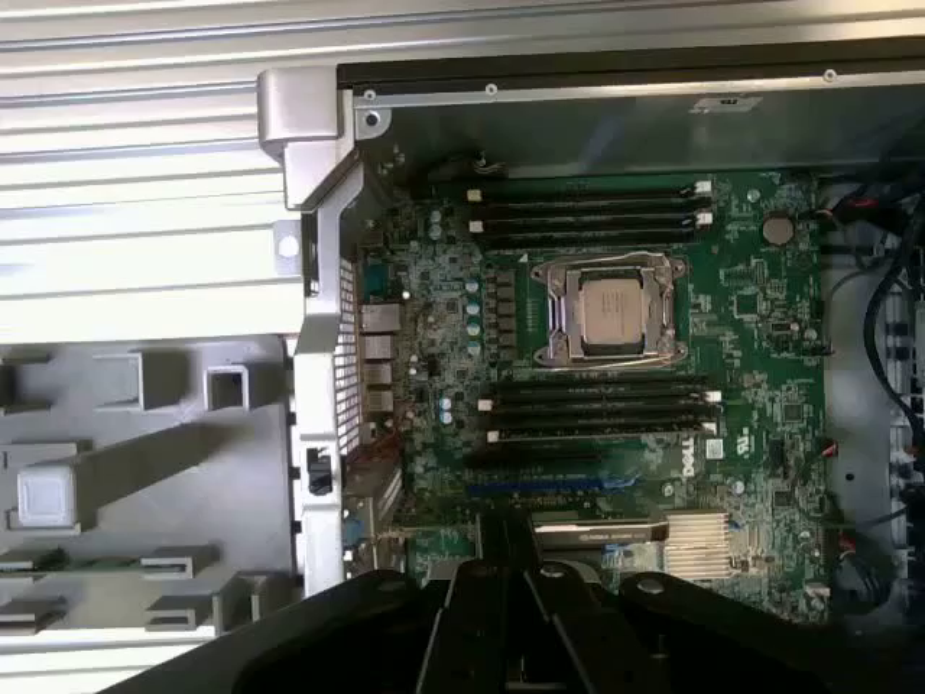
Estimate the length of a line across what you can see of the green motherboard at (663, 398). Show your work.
Actual size: about 28.6 cm
Edges: (394, 405), (823, 395)
Size in pixels = sqrt((823 - 394)^2 + (405 - 395)^2) = 429 px
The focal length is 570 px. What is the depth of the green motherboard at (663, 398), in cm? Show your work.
Distance = focal length * actual size / size in pixels = 570 * 28.6 / 429 = 38.0 cm
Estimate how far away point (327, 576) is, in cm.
23.6
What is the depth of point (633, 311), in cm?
37.4
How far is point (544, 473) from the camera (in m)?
0.385
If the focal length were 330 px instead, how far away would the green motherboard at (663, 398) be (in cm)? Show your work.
Distance = focal length * actual size / size in pixels = 330 * 28.6 / 429 = 22.0 cm
